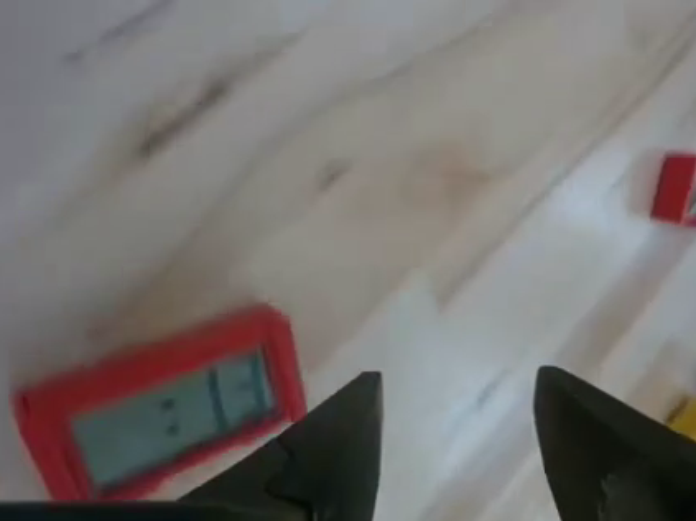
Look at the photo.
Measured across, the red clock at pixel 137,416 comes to 3.4 cm.
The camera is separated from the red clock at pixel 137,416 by 12.8 cm.
